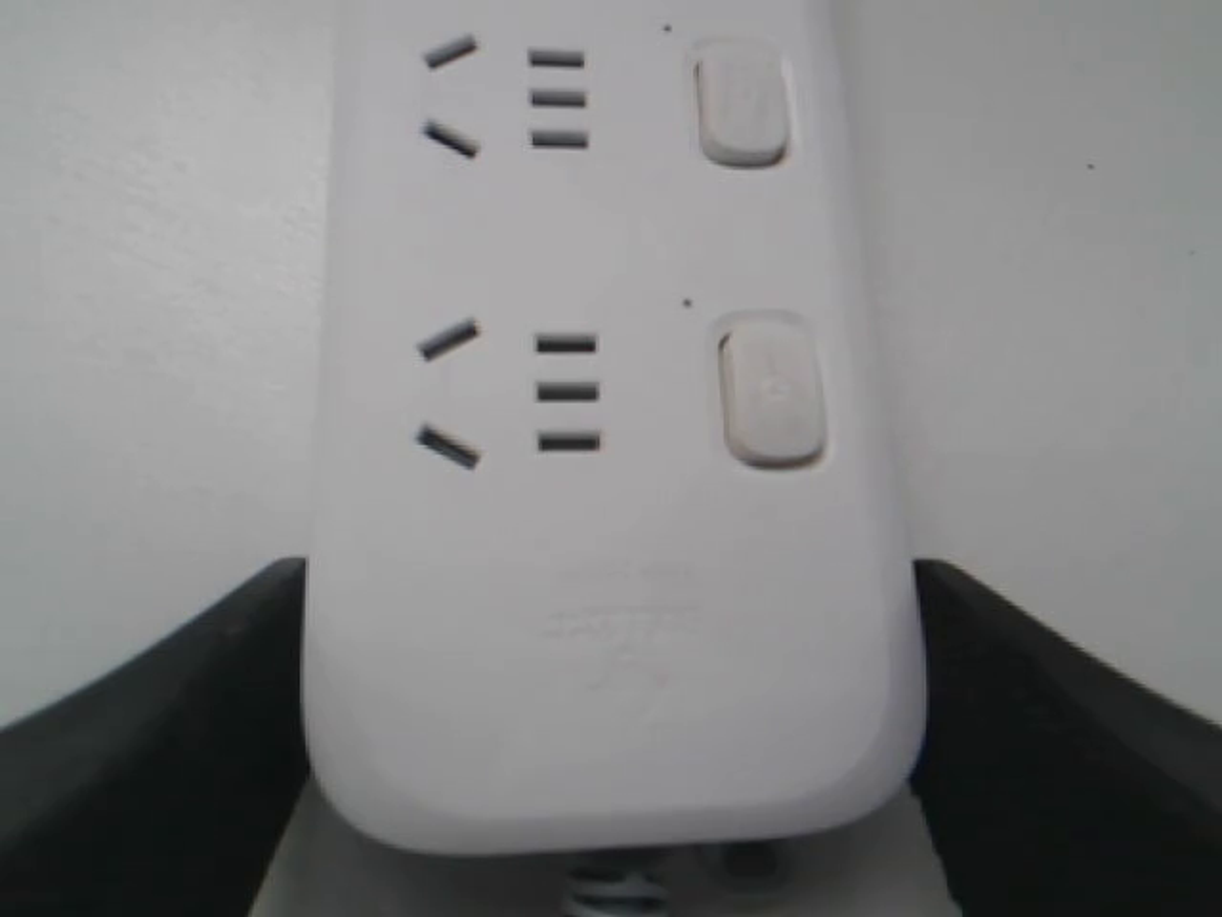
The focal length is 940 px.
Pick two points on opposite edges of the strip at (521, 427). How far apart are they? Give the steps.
True size ≈ 6.8 cm
Edge pixels: (321, 427), (886, 427)
Size in pixels = 886 - 321 = 565 px
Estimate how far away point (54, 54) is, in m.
0.151
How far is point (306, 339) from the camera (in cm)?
14.1
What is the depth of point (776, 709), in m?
0.100
